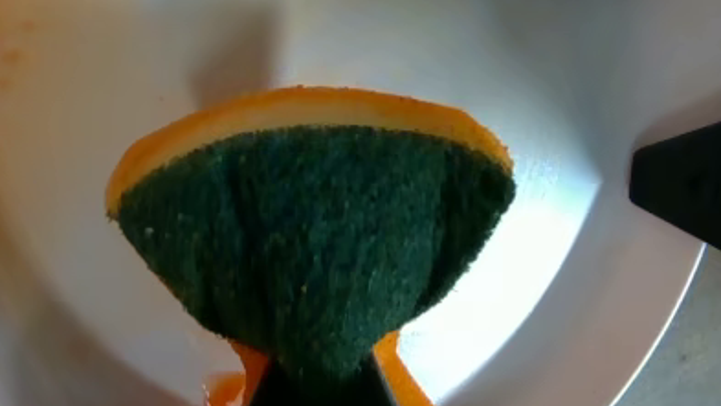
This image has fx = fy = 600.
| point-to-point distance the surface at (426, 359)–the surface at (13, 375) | 10.4 centimetres |
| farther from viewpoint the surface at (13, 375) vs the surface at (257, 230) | the surface at (13, 375) |
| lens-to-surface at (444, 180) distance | 8.0 centimetres |
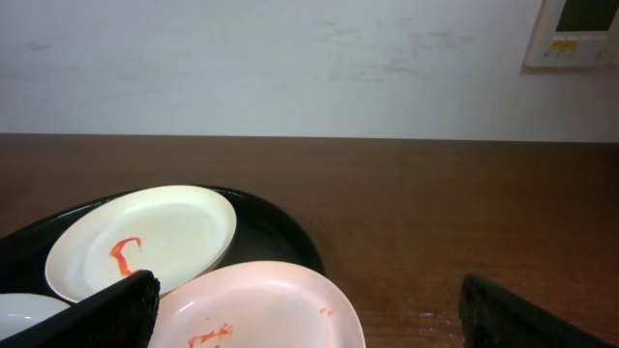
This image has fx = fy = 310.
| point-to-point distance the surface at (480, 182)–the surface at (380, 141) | 19.7 centimetres |
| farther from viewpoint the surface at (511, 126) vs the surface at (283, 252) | the surface at (511, 126) |
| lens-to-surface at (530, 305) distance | 7.1 centimetres |
